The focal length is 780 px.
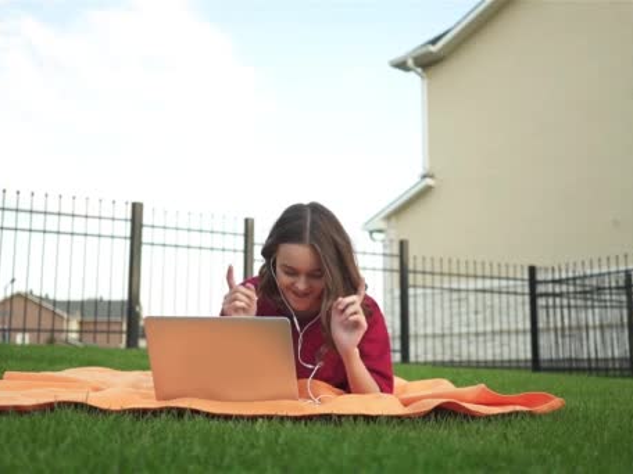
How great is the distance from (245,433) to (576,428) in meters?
1.24

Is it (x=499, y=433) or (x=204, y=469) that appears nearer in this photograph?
(x=204, y=469)

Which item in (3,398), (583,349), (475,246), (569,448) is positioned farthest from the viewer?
(475,246)

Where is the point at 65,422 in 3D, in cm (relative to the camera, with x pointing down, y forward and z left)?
(57, 242, 76)

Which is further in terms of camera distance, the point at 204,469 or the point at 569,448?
the point at 569,448

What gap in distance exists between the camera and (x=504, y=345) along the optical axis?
13026 mm

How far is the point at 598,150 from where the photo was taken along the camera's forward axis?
40.4ft

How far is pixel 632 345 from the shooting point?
29.8 ft

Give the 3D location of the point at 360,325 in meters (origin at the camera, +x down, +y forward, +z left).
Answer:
(0.34, 3.00, -0.17)

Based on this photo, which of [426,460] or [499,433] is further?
[499,433]

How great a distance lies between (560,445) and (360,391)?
3.53 ft

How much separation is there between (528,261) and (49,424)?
11572 millimetres

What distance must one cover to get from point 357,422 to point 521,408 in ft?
2.70

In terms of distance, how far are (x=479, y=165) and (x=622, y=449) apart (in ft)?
39.7

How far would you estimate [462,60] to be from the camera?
48.6 ft

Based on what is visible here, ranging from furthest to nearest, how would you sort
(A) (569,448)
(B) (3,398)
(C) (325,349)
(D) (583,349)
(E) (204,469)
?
(D) (583,349) → (C) (325,349) → (B) (3,398) → (A) (569,448) → (E) (204,469)

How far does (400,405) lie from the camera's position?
2.98m

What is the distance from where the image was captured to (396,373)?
23.1 ft

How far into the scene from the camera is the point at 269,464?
178cm

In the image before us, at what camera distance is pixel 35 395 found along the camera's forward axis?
9.79ft

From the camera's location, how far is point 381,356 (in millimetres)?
3403

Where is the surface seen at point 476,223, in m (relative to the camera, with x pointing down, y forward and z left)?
(-0.24, 13.95, -2.87)

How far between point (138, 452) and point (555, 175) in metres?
11.9
